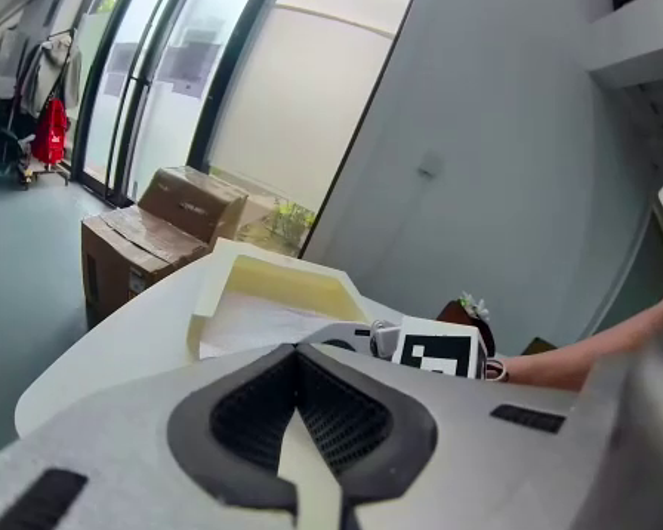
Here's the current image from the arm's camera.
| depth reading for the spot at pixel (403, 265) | 114 centimeters |
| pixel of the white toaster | not visible |
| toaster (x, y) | not visible |
